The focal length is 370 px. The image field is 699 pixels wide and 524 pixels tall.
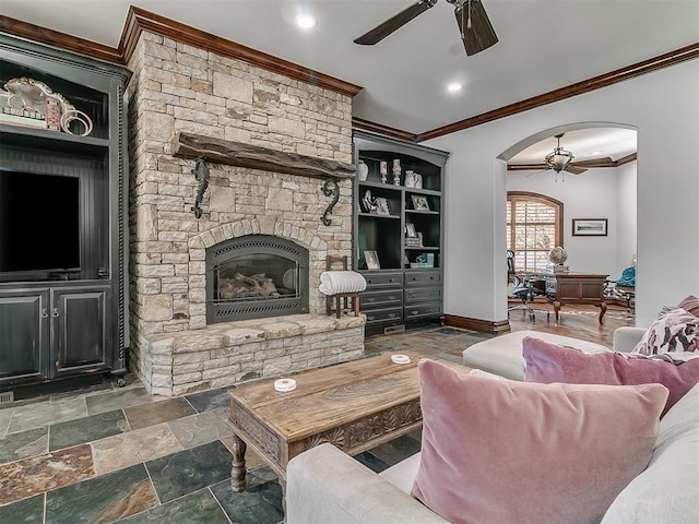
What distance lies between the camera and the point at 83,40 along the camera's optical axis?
3.16m

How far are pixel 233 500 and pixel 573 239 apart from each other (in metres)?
8.78

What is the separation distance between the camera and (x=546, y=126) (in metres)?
4.41

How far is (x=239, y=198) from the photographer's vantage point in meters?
3.47

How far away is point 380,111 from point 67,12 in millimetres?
3281

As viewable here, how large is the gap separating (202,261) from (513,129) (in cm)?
402

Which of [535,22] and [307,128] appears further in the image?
[307,128]

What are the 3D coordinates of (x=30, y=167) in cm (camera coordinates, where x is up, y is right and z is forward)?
(77, -262, 307)

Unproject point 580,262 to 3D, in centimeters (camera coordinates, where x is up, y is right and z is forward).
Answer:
(-1, 510, 827)

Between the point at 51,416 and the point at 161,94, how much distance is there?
2.47m

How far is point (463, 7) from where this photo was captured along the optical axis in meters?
2.28

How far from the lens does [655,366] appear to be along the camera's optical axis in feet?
3.27

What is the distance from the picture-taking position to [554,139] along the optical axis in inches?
253

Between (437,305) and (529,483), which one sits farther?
(437,305)

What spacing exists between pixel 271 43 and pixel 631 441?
11.9ft

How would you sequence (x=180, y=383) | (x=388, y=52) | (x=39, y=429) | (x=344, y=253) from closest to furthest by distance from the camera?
(x=39, y=429) → (x=180, y=383) → (x=388, y=52) → (x=344, y=253)

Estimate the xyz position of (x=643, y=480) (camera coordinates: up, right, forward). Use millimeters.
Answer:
(-359, 482, 614)

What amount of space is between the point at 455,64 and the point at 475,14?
4.87 ft

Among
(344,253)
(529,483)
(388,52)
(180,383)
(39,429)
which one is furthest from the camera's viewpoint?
(344,253)

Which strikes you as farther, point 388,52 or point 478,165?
point 478,165

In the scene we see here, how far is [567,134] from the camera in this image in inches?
241

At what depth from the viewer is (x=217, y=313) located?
137 inches

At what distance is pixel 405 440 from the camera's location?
221cm
